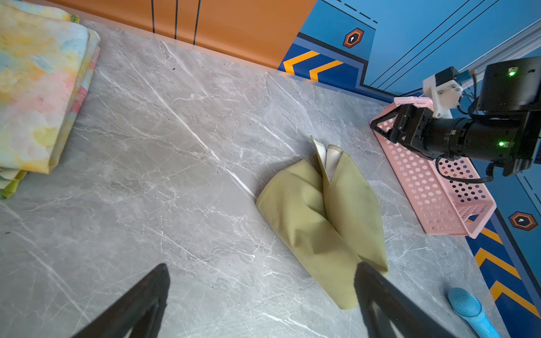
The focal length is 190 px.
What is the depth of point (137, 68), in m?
0.300
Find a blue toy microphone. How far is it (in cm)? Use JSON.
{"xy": [468, 308], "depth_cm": 38.2}
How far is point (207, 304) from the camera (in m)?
0.229
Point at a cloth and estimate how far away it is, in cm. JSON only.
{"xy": [322, 214], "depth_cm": 32.4}
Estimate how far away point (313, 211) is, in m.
0.298
